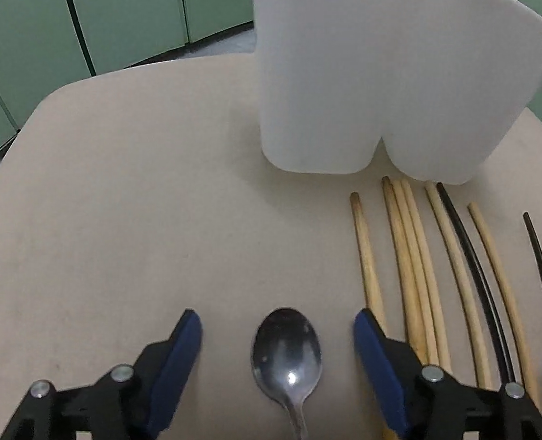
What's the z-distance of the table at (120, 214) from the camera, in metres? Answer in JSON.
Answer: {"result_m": 0.148}
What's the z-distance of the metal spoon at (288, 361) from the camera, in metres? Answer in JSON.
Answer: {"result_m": 0.101}
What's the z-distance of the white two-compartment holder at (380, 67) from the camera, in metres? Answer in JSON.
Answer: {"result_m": 0.105}
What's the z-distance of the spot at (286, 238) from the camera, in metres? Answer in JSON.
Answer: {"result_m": 0.140}
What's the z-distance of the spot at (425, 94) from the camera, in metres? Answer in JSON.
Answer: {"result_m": 0.124}
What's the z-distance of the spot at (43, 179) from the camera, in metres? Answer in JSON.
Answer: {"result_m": 0.166}
